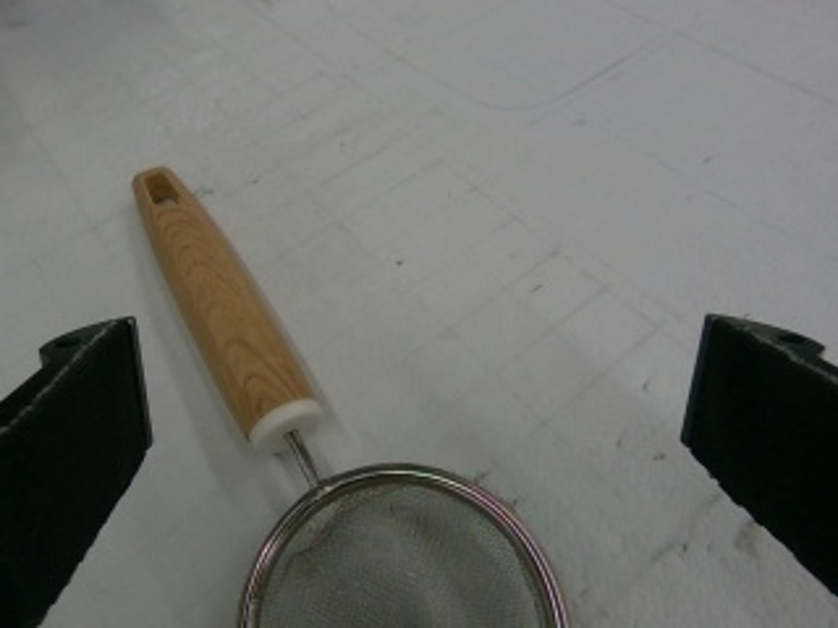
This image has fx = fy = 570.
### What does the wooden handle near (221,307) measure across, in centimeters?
2.3 cm

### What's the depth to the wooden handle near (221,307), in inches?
6.3 in

